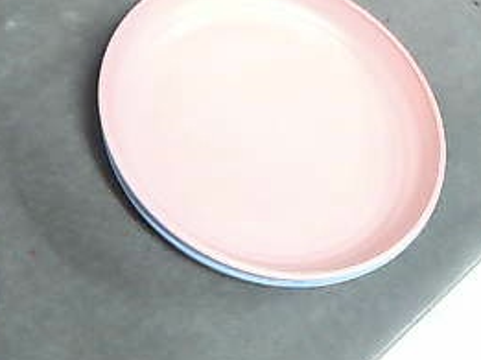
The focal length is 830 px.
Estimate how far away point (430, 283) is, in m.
0.467
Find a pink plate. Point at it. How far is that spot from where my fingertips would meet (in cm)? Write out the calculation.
Where the fingertips would meet: pixel (291, 261), depth ≈ 12.3 cm
Pink plate: pixel (273, 128), depth ≈ 48.6 cm
Ahead = object depth - fingertip depth = 48.6 - 12.3 = 36.3 cm
Right of the fingertips ≈ -0.8 cm
Down from the fingertips ≈ 1.0 cm
Distance = √(ahead² + right² + down²) = √(36.3² + (-0.8)² + 1.0²) = 36.3 cm
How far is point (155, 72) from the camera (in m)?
0.478
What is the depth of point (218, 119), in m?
0.479
